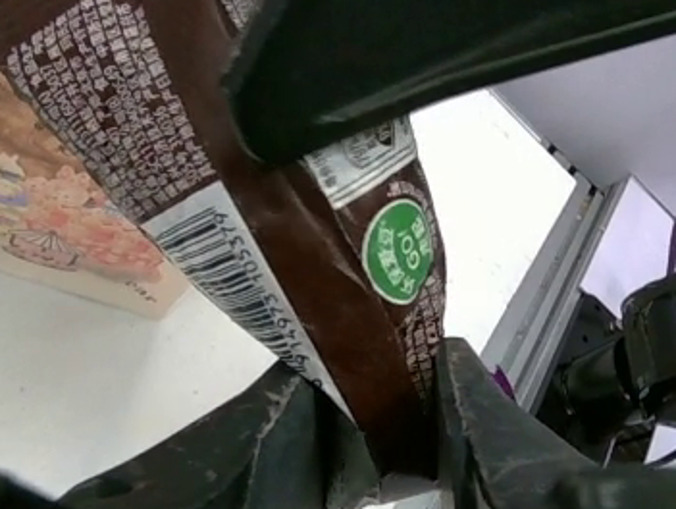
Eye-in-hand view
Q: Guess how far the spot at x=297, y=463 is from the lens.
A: 10.5 centimeters or so.
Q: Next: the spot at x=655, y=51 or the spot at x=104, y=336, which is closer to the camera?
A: I'd say the spot at x=104, y=336.
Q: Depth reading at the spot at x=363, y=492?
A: Depth: 14.3 centimeters.
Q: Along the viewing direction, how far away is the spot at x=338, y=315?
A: I'd say 12.3 centimeters.
